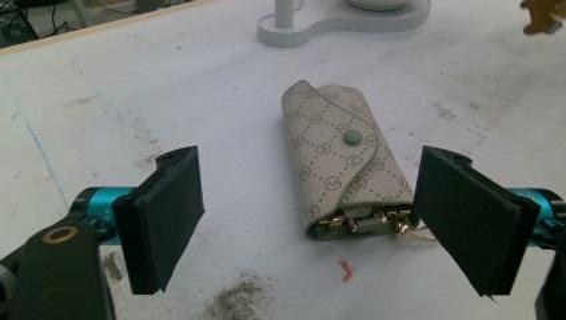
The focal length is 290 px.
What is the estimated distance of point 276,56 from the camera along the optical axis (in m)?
0.29

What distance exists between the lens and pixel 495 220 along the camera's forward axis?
0.223 ft

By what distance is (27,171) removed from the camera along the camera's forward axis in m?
0.18

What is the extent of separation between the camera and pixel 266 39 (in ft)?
1.01

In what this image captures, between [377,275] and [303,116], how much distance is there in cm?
9.8

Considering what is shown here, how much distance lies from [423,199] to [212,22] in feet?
1.10

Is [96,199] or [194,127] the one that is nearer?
[96,199]

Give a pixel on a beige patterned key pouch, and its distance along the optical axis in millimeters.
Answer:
[341,160], 151 millimeters

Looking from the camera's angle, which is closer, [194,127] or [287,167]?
[287,167]

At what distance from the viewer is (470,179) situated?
7.7 cm

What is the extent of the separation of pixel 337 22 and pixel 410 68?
105mm

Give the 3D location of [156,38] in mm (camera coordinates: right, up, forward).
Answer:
(-137, 134, 316)

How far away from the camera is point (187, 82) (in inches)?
10.09

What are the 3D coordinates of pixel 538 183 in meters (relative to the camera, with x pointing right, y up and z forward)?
(0.163, -0.015, 0.181)

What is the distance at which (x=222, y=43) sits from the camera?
12.24 inches

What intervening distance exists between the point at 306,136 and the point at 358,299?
88 millimetres

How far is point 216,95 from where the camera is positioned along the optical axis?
0.24 m

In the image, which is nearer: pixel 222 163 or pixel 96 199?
pixel 96 199
